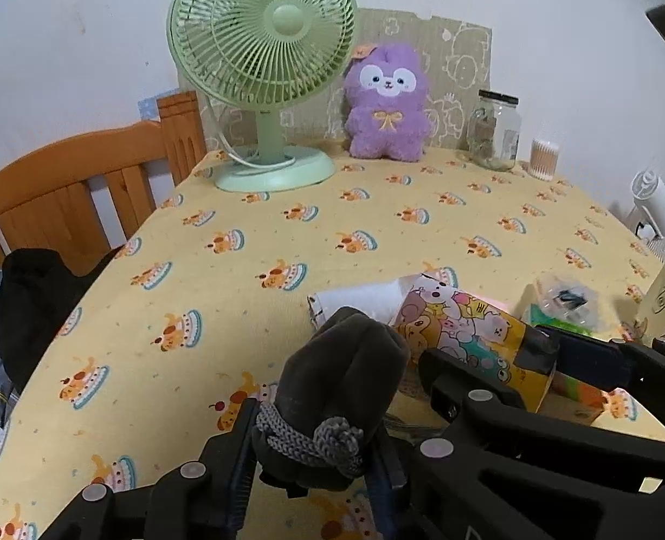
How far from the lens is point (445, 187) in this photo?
1.384 feet

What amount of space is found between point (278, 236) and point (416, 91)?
1.208 ft

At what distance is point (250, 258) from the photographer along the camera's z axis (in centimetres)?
27.5

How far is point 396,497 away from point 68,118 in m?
0.829

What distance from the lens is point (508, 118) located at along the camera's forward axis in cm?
47.0

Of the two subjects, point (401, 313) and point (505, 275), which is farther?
point (505, 275)

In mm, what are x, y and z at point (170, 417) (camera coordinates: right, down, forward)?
(-85, 75, 148)

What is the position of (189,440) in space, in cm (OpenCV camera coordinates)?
(-7.0, 8.2, 13.7)

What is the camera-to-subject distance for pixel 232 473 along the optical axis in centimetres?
6.9

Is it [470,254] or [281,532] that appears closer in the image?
[281,532]

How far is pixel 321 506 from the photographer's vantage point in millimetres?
114

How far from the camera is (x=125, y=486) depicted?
111 mm

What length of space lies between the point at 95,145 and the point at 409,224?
2.083ft

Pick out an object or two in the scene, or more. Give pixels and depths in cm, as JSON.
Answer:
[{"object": "desk", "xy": [249, 247], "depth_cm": 29.0}]

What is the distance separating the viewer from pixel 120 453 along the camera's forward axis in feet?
0.412

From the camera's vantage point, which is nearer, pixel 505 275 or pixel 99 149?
pixel 505 275

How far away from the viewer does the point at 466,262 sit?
26.8 centimetres

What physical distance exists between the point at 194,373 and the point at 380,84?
49.7 cm
